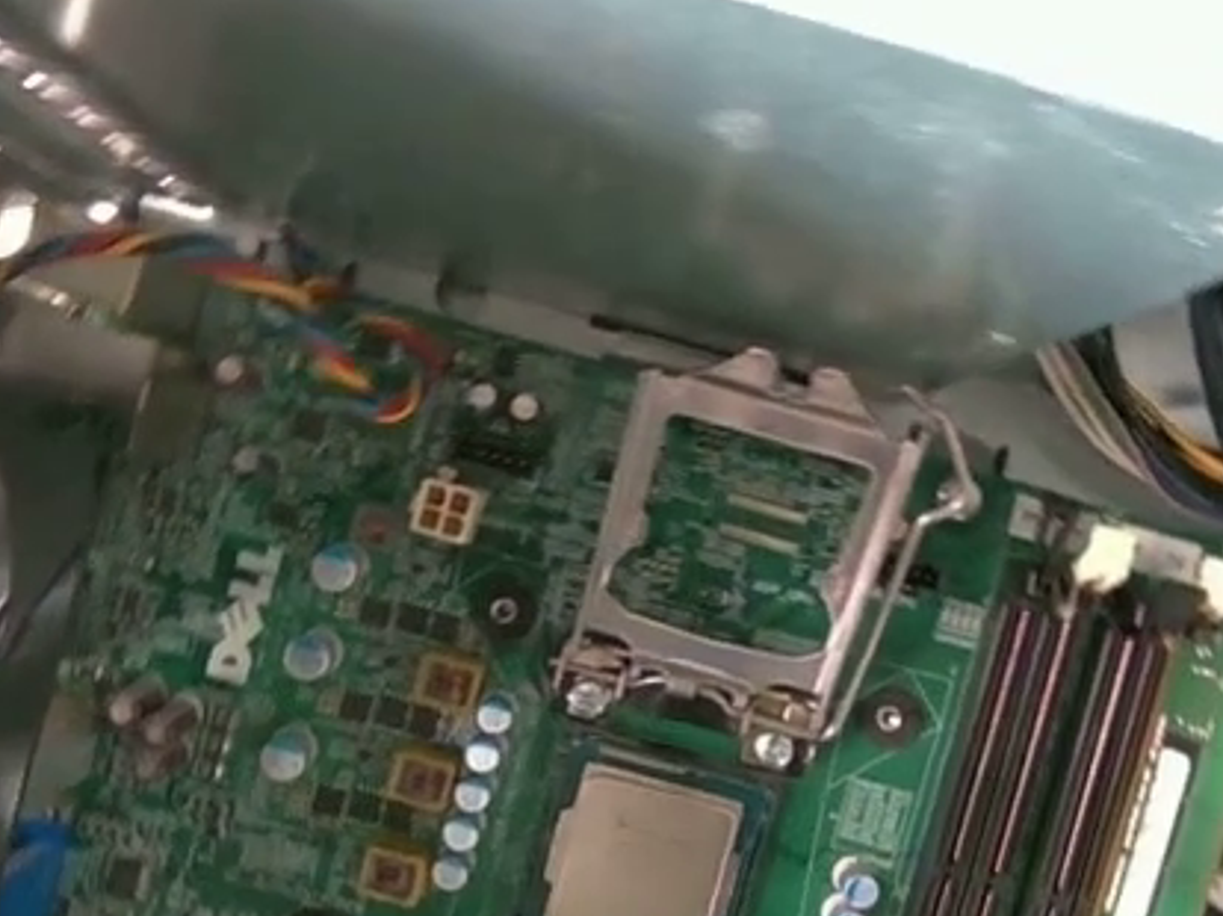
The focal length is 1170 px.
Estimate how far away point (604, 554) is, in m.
0.204
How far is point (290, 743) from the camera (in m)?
0.211
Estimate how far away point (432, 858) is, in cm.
21.7
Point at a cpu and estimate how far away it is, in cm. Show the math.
Position in the image: (645, 861)
Opposite edges: (550, 843), (730, 888)
Apparent size = √((730 - 550)² + (888 - 843)²) = 186 px
Actual size ≈ 3.4 cm
Depth = focal length · actual size / apparent size = 1170 · 3.4 / 186 = 21.4 cm
